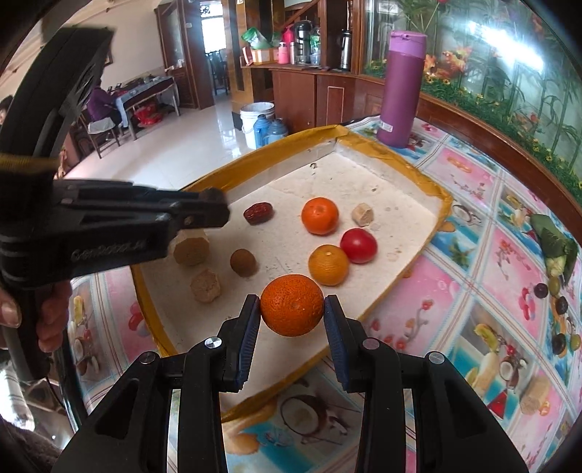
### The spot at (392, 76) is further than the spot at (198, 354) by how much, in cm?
18.7

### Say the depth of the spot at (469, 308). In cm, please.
15.5

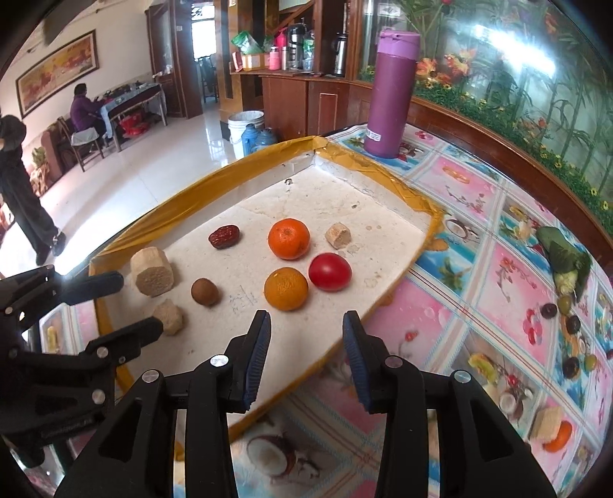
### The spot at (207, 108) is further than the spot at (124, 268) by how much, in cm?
286.5

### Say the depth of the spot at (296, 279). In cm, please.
16.5

